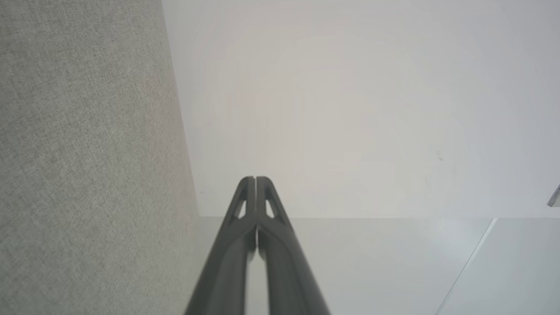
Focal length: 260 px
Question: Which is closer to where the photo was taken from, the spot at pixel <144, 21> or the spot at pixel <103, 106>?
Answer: spot at pixel <103, 106>

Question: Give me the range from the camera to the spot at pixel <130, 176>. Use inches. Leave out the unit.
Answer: 10

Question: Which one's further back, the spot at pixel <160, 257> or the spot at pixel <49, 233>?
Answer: spot at pixel <160, 257>

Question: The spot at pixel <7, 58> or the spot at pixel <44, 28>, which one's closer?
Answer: spot at pixel <7, 58>

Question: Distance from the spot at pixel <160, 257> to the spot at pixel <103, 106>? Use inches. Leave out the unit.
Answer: 8

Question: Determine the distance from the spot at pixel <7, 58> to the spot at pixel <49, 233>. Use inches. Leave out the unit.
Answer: 4

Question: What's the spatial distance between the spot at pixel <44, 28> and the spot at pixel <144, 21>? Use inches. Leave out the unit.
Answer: 7

